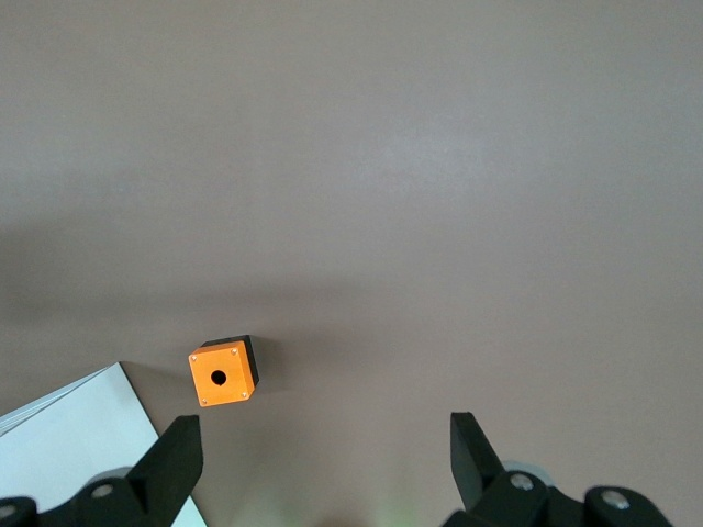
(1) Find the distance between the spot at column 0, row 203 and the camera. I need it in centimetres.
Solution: 62.6
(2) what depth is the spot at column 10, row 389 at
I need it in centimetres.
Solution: 66.6
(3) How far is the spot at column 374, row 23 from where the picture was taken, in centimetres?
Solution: 57.7
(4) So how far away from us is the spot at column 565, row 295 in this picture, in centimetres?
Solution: 62.1
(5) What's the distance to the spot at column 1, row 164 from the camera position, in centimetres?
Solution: 61.8
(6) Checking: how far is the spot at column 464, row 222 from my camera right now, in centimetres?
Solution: 61.1
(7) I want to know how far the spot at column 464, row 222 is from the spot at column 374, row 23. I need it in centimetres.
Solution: 30.1
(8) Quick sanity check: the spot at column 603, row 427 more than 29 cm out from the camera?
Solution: Yes.
